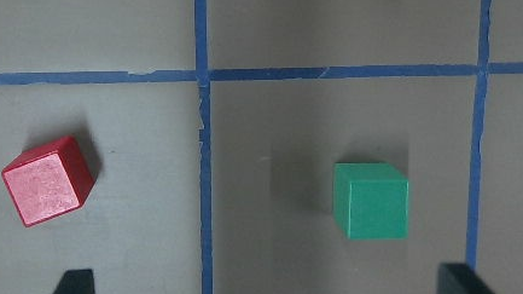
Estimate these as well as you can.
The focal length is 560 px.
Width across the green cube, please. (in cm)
5.8 centimeters
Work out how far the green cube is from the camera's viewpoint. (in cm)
42.1 centimeters
